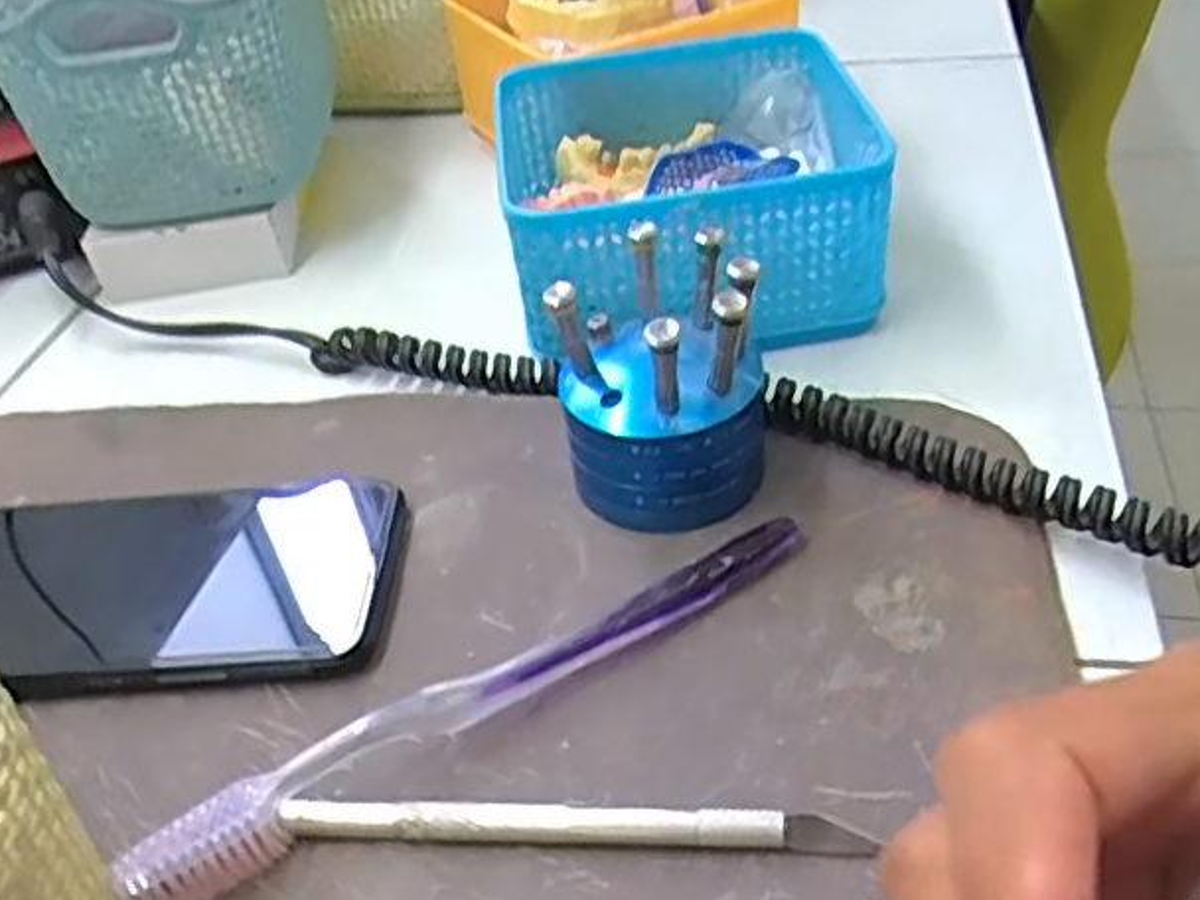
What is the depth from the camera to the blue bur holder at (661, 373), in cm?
31.9
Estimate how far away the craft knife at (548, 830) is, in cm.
24.9
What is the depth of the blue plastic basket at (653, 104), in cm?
41.5
